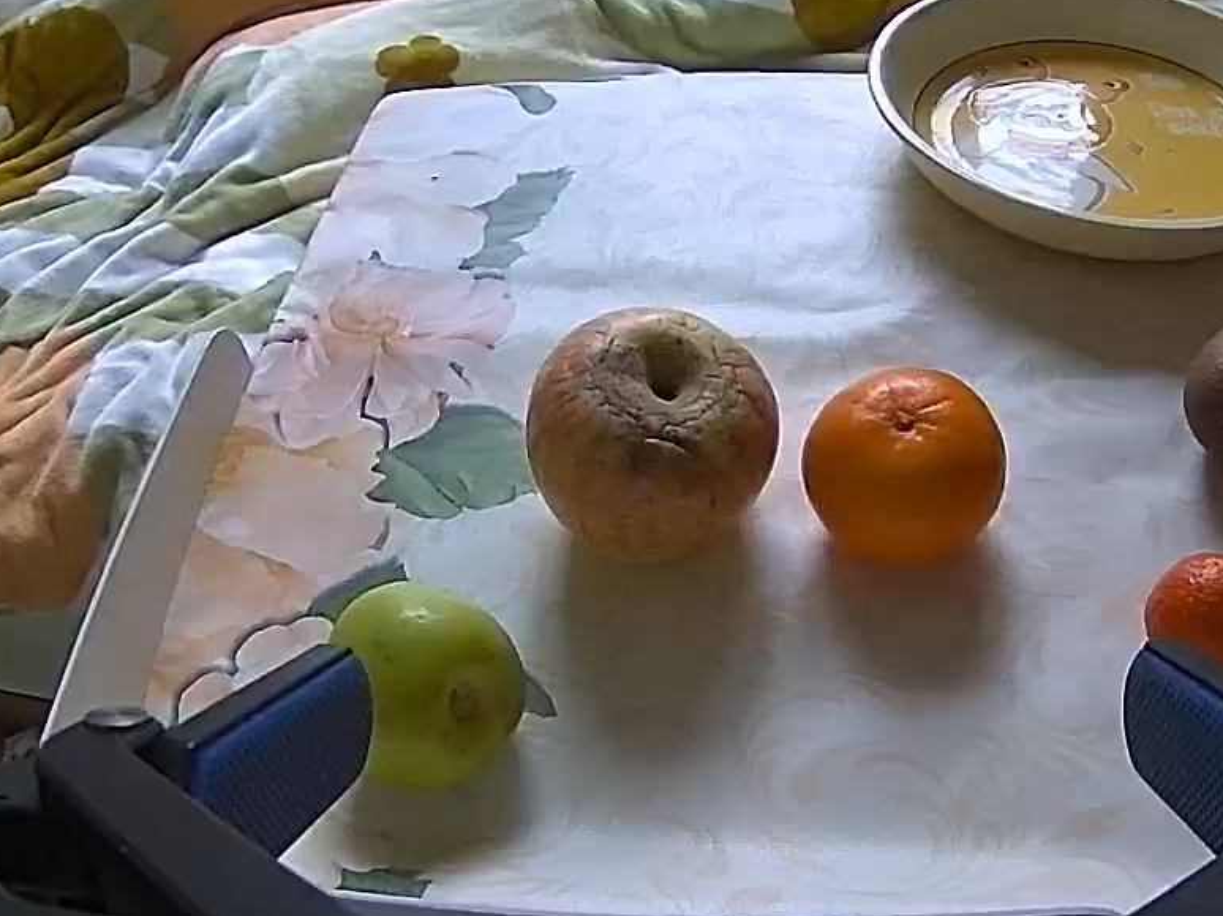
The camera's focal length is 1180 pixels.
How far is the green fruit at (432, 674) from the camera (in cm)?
29.2
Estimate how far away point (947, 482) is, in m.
0.31
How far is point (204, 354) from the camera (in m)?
0.35
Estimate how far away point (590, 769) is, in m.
0.29
